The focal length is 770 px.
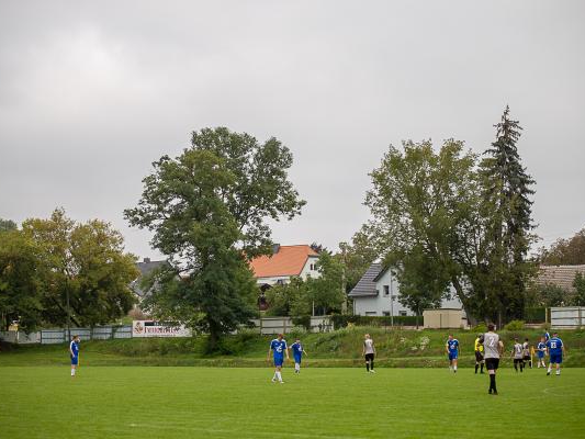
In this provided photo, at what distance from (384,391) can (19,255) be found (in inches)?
2269

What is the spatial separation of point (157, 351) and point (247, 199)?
16798 mm

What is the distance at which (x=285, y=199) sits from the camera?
76.0 meters

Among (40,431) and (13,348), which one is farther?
(13,348)

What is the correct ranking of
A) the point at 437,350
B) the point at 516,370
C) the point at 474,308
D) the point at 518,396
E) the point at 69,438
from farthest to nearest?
the point at 474,308 → the point at 437,350 → the point at 516,370 → the point at 518,396 → the point at 69,438

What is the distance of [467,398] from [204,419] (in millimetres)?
8180

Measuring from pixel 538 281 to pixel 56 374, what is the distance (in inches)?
2025

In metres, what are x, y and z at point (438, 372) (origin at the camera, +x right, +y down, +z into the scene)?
(7.47, 7.84, 39.60)

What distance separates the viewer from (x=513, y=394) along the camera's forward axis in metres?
23.3

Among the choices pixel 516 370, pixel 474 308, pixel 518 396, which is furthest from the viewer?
pixel 474 308

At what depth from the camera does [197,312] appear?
2632 inches

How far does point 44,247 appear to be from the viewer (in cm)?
7684

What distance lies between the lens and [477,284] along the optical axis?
219 ft

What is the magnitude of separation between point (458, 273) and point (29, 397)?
157 ft

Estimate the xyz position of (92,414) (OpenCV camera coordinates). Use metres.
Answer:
(-5.02, 4.90, 19.49)

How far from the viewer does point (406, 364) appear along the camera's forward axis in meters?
48.9

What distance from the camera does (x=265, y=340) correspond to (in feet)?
233

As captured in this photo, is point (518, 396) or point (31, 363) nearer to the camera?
point (518, 396)

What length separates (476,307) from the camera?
67881mm

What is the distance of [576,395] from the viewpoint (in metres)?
22.5

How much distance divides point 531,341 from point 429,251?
53.9 feet

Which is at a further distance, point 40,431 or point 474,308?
point 474,308

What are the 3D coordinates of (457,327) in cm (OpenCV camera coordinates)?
(1447, 950, 6801)
